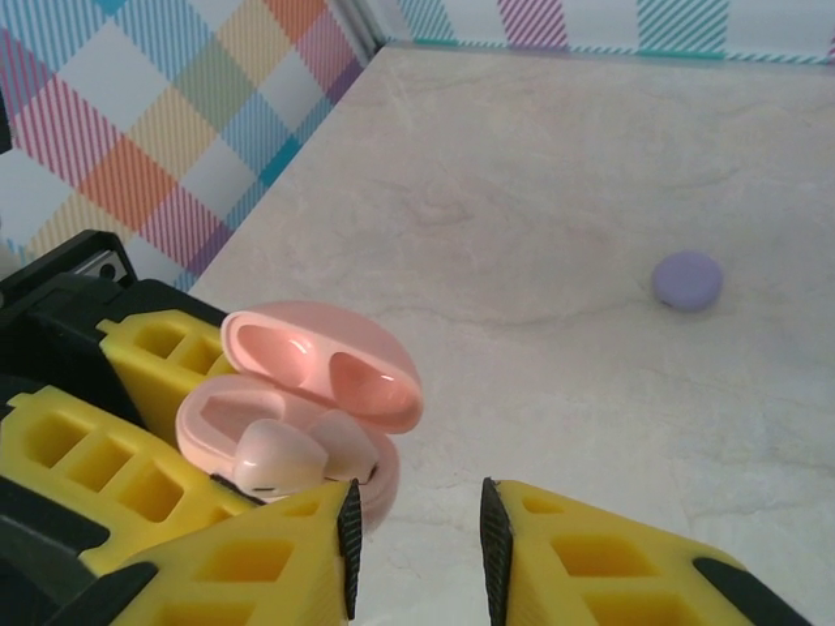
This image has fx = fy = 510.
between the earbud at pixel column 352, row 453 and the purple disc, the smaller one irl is the earbud.
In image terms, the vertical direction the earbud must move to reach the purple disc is up.
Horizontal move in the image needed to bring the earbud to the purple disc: right.
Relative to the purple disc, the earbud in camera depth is closer.
